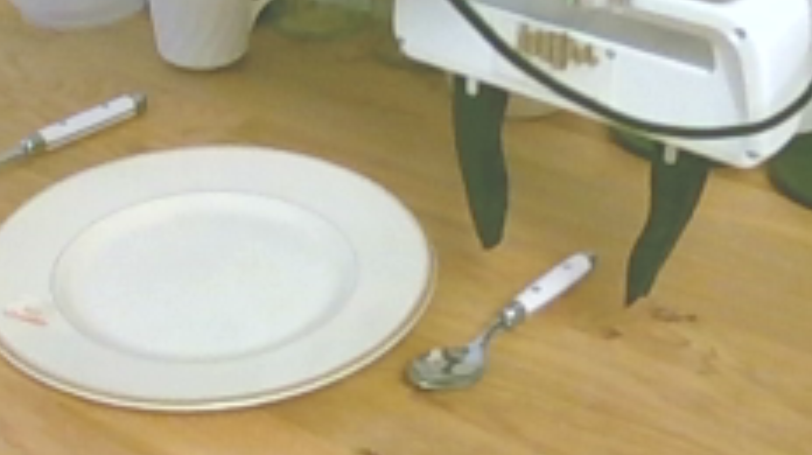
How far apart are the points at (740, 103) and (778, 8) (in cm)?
4.1
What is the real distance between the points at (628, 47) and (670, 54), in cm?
2.0
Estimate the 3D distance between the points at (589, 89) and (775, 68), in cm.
9.0
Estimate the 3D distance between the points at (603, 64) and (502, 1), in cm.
5.6
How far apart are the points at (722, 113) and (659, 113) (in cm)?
3.0
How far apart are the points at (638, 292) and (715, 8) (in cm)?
15.9
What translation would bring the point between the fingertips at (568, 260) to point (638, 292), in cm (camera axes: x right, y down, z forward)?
2.8, 1.8, -3.5
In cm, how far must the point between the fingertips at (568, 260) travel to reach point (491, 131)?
7.8
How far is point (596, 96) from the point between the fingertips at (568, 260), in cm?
10.9
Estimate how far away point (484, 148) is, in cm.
68.2
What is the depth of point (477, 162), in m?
0.690
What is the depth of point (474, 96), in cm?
66.9
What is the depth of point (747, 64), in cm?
55.2
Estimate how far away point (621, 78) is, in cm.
60.0
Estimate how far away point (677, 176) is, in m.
0.616
